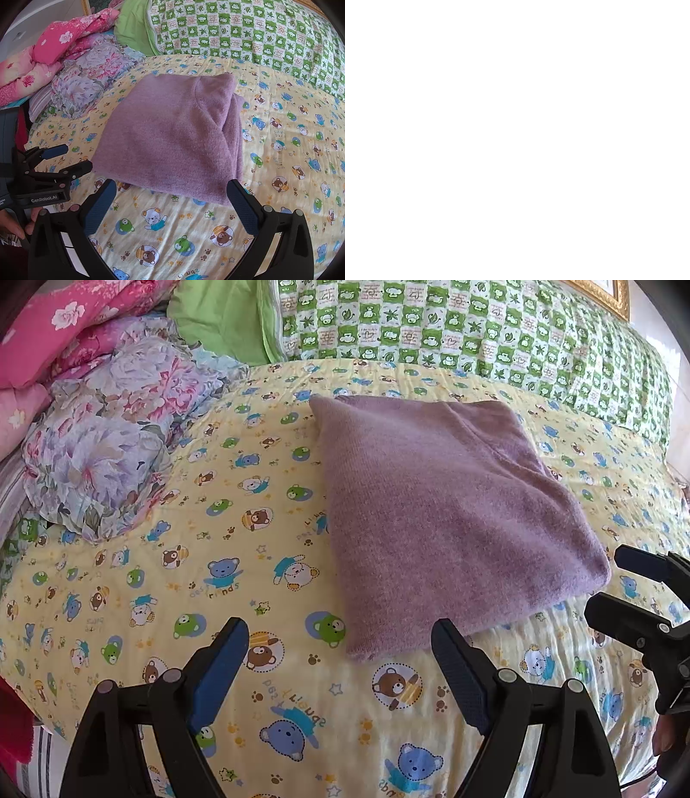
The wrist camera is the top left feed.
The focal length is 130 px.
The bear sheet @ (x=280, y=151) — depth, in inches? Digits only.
7.3
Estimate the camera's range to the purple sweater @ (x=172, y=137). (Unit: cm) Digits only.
17.0
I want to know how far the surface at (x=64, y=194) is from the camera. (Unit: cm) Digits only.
9.5
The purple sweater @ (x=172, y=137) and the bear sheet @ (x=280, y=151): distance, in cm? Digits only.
20.3
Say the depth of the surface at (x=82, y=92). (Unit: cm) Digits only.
40.2
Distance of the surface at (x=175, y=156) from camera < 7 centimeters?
No.
